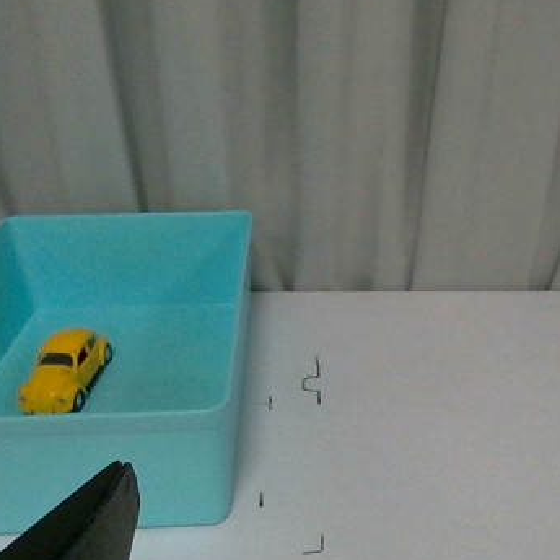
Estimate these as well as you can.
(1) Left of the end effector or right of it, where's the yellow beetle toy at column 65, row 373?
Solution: To reach the yellow beetle toy at column 65, row 373, the hand has to go left.
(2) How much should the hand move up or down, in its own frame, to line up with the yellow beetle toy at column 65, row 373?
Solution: The gripper's vertical error to the yellow beetle toy at column 65, row 373, expressed in its own frame, is 203 millimeters down.
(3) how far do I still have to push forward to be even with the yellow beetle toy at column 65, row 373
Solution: Measured along the approach axis, the fingertips are short of the yellow beetle toy at column 65, row 373 by 329 millimeters.
